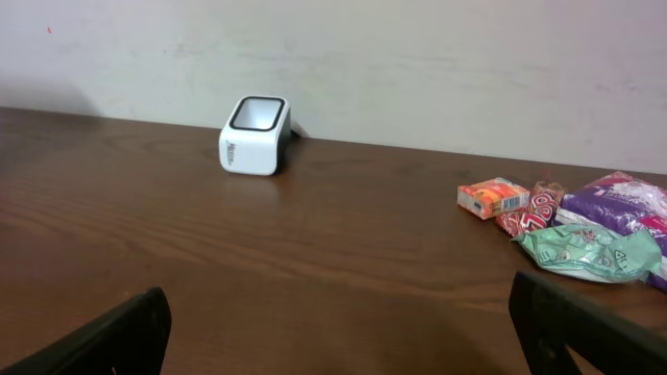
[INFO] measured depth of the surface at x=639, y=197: 367 millimeters
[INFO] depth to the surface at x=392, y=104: 644 millimeters
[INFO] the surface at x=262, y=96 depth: 608 millimeters
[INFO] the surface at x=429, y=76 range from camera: 612 millimeters
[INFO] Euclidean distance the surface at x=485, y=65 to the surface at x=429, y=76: 94 millimeters
